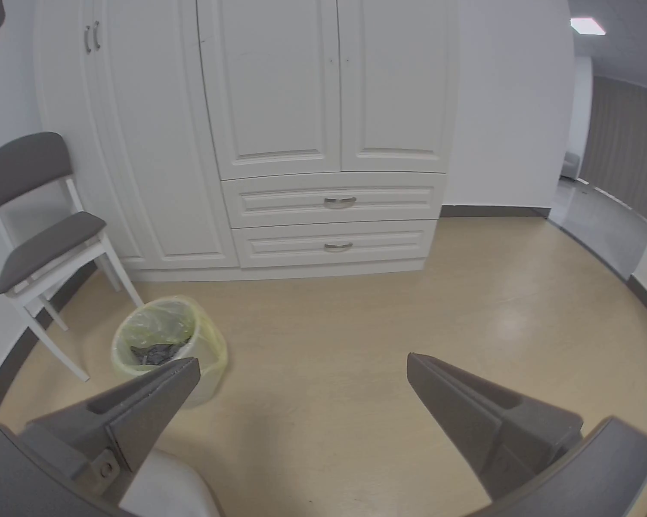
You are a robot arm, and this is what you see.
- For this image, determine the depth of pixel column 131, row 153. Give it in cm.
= 55.2
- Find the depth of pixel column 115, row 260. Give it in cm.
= 52.8
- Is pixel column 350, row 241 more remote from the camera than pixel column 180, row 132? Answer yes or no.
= Yes
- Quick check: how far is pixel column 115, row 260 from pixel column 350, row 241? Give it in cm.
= 83.2
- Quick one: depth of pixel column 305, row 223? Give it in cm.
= 79.4
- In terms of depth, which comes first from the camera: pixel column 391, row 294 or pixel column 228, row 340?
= pixel column 228, row 340
